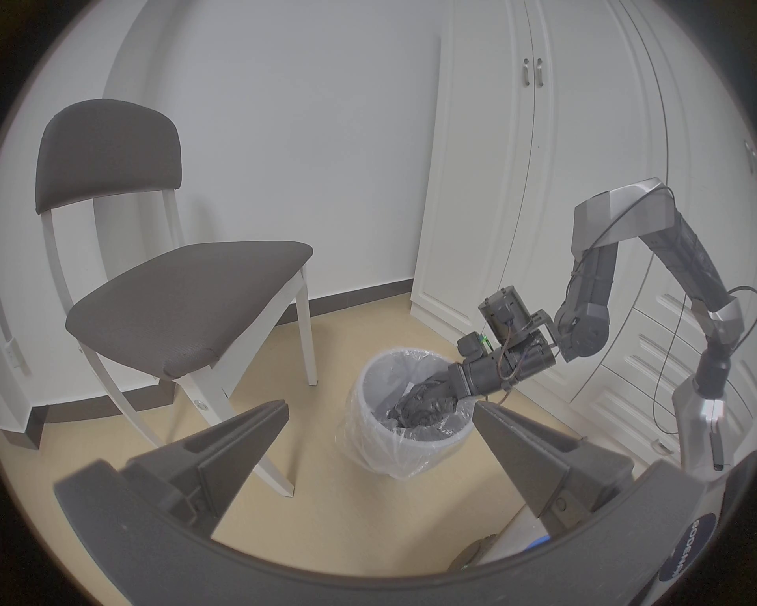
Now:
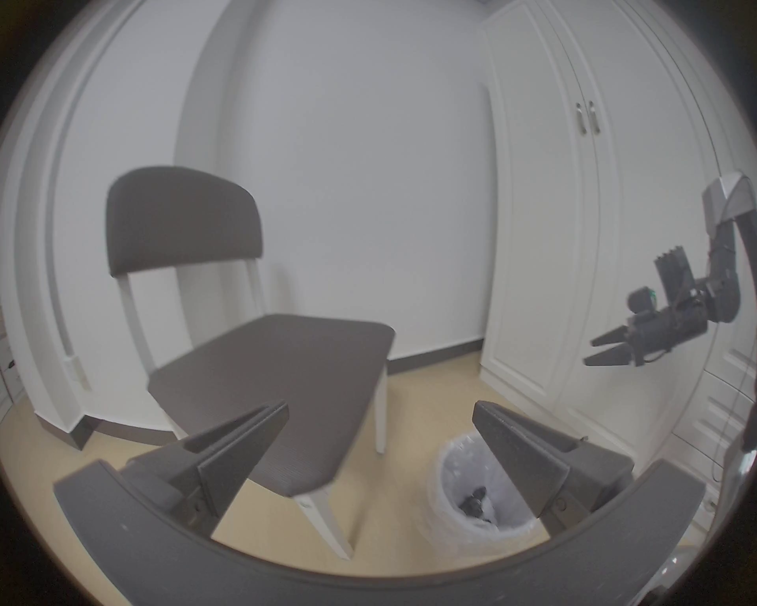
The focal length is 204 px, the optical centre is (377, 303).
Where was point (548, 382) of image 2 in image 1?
[473, 313]
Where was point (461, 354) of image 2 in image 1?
[392, 294]
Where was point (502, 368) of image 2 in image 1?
[429, 302]
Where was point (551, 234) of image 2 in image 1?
[480, 174]
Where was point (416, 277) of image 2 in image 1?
[345, 213]
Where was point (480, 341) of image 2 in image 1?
[410, 281]
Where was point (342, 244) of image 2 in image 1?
[267, 175]
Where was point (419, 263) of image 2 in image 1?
[348, 198]
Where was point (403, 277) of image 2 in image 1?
[331, 211]
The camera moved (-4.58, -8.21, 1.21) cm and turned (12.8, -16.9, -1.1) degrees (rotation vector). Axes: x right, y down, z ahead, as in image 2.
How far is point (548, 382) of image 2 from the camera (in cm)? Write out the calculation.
Same point in image 1: (473, 313)
Lens distortion: too large to triangulate
Estimated depth ≈ 55.8 cm
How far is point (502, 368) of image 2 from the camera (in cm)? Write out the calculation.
Same point in image 1: (429, 302)
Lens distortion: too large to triangulate
Estimated depth ≈ 76.3 cm
